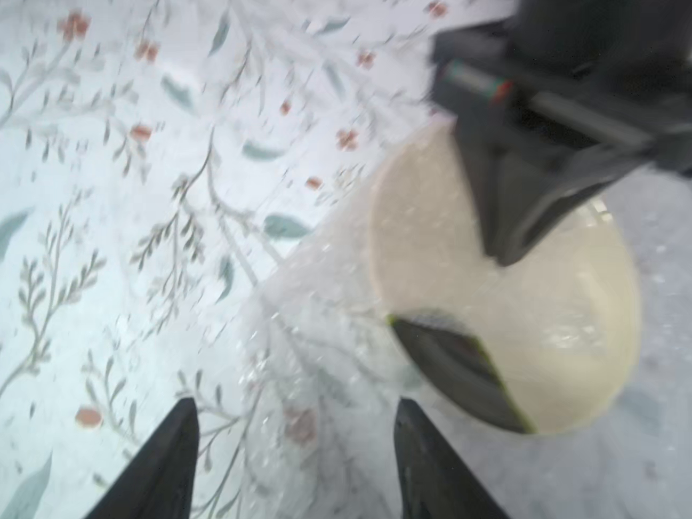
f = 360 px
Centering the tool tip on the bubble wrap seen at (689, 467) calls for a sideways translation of 20.2 cm to the right.
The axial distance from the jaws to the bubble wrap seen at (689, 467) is 5.0 cm.
